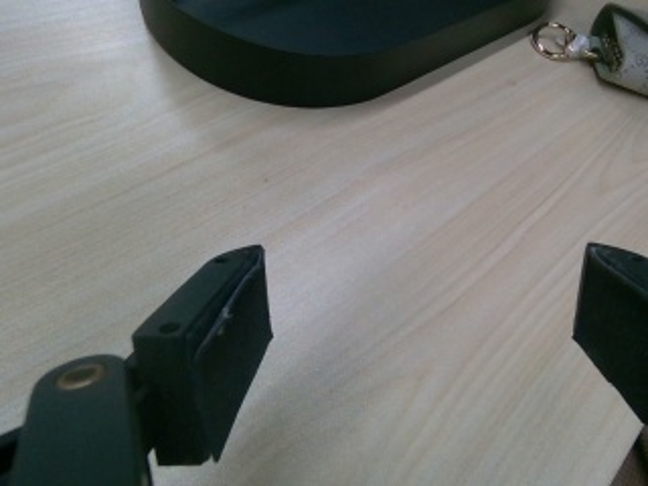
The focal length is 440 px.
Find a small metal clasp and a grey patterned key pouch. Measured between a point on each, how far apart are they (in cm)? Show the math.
Small metal clasp: at (576, 45), depth ≈ 28.2 cm
Grey patterned key pouch: at (638, 45), depth ≈ 26.9 cm
Offset across the image ≈ 3.4 cm
Depth offset = 28.2 − 26.9 = 1.3 cm
Distance = √(offset across the image² + depth offset²) = √(3.4² + 1.3²) = 3.6 cm
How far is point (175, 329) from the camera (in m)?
0.068
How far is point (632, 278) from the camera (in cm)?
8.0
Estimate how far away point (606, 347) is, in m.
0.086
